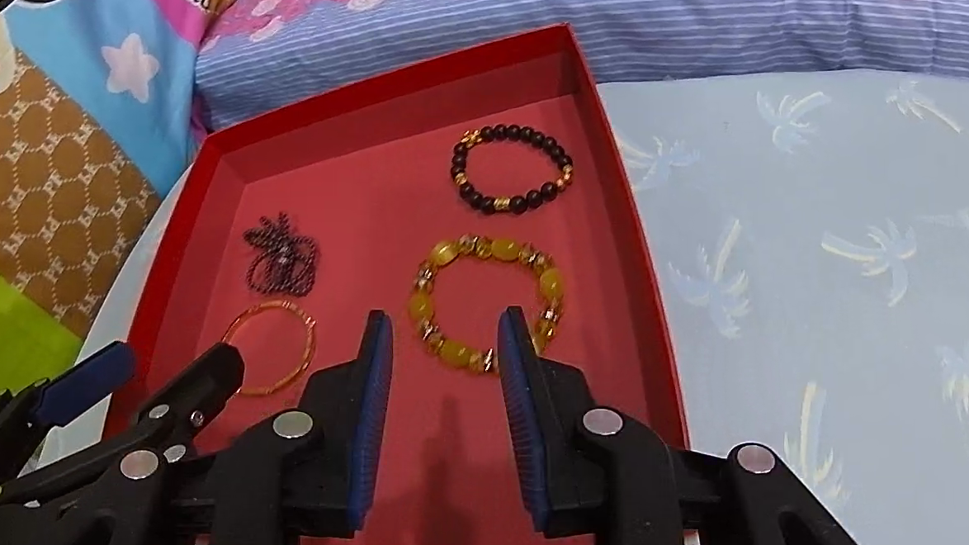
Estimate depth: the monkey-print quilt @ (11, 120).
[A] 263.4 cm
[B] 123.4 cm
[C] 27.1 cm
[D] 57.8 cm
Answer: [C] 27.1 cm
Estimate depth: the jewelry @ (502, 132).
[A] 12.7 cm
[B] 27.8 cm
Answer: [B] 27.8 cm
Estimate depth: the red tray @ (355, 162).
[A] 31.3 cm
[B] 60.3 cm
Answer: [A] 31.3 cm
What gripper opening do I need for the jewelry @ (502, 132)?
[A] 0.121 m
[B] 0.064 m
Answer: [B] 0.064 m
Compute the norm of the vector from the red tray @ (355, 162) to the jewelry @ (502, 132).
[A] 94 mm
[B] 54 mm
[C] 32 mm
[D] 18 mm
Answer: [A] 94 mm
